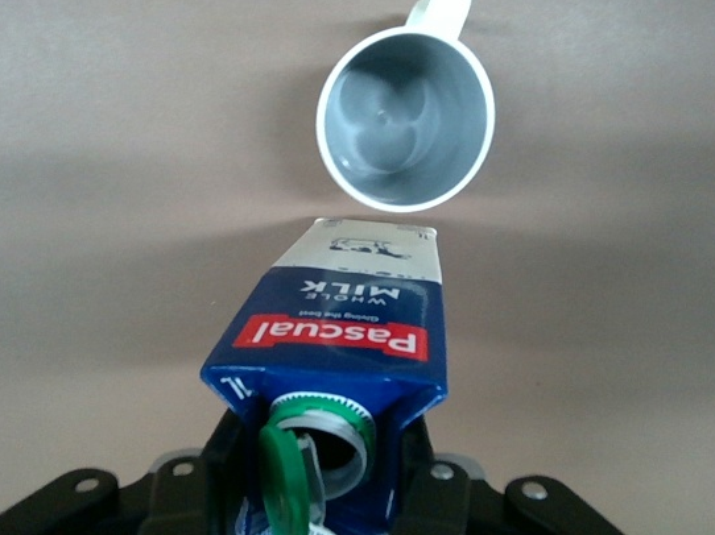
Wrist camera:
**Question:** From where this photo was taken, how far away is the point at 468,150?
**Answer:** 25.3 centimetres

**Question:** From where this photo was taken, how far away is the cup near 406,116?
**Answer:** 32.1 centimetres

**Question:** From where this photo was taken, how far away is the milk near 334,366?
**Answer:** 14.2 centimetres

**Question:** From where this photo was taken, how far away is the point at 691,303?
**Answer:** 37.7 centimetres

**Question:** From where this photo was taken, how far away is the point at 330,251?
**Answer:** 24.5 centimetres

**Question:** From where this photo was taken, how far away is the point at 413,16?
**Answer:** 27.7 centimetres

